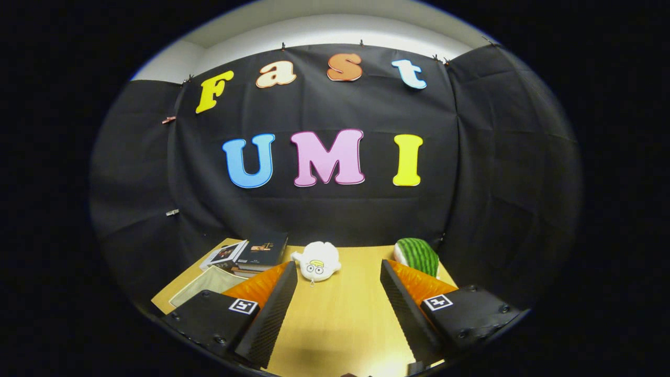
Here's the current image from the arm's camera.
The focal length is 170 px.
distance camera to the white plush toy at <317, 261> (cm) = 57.7
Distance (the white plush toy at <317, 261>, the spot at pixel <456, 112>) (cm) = 119.4
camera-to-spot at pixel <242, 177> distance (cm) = 85.5
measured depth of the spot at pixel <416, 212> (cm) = 92.3
